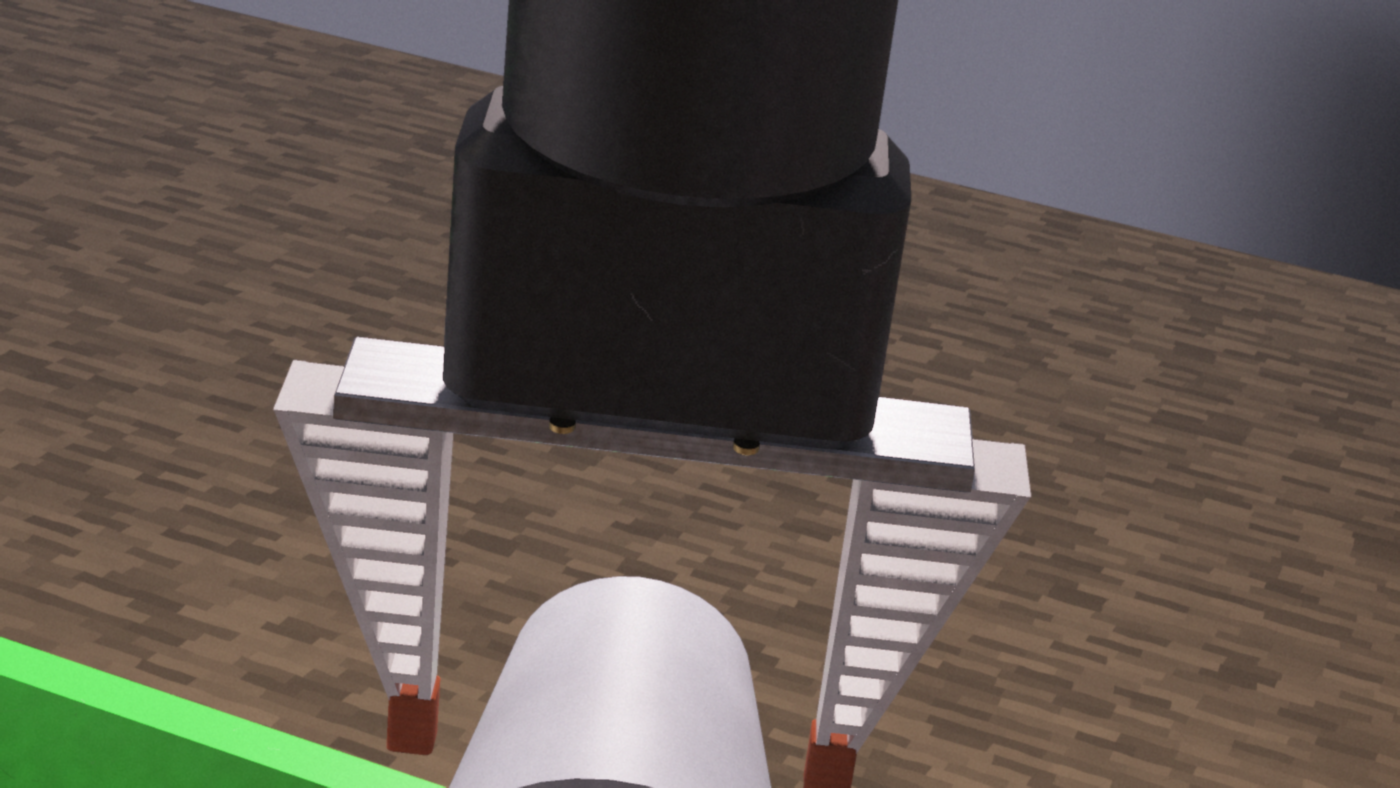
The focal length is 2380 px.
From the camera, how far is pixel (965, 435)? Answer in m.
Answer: 0.45 meters
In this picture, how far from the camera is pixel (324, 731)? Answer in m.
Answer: 2.78 meters
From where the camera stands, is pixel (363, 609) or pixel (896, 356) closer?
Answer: pixel (363, 609)
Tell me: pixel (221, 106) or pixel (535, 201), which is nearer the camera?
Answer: pixel (535, 201)
